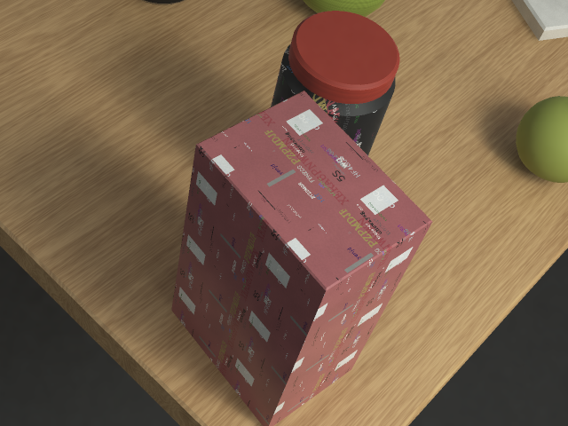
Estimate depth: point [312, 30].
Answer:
0.492 meters.
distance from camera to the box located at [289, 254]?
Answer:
0.386 meters.
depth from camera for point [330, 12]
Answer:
0.503 meters.
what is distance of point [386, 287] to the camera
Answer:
0.442 meters.
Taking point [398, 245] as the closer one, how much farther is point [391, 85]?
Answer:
0.104 meters.
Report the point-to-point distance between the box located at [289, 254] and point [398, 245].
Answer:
0.051 meters.
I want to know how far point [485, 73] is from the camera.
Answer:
0.709 meters.
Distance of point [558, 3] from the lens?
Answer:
0.754 meters.
